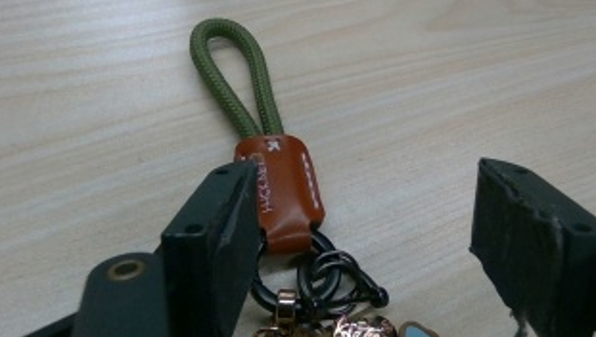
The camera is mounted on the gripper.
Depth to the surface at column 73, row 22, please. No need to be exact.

0.18 m

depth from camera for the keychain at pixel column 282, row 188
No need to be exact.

0.13 m

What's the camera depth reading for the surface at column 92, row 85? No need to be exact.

0.16 m

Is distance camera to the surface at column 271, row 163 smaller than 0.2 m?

yes

